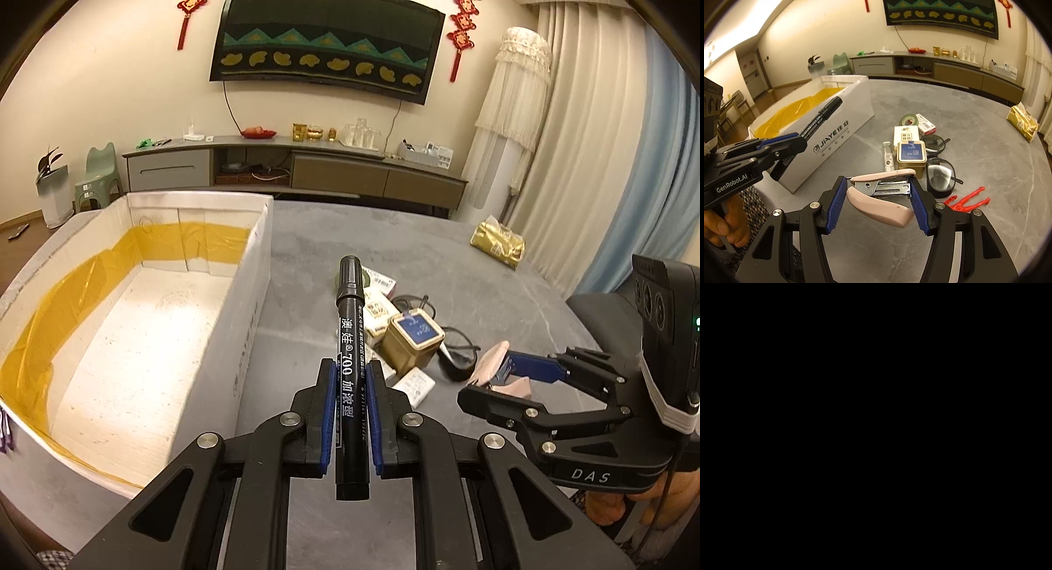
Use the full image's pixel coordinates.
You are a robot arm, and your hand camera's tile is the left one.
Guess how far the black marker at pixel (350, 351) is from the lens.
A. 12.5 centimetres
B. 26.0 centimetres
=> A.
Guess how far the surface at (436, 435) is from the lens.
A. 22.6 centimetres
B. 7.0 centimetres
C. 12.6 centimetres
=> B.
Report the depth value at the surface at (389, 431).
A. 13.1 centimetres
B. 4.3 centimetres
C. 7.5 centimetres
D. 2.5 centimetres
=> C.
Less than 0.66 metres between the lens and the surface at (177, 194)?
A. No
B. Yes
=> B.
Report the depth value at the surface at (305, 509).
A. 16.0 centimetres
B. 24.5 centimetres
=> A.
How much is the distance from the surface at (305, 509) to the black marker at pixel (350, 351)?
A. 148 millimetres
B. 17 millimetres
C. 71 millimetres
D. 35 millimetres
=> A.
